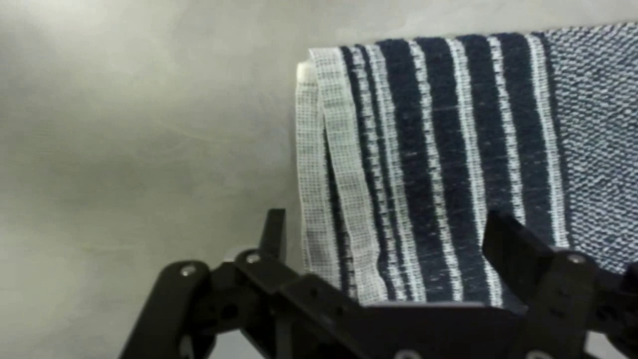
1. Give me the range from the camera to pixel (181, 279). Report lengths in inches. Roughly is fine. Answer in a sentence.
I'd estimate 4 inches.
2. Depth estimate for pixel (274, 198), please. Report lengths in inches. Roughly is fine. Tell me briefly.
Depth: 7 inches.
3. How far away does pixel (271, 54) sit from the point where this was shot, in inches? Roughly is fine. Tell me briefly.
Around 7 inches.
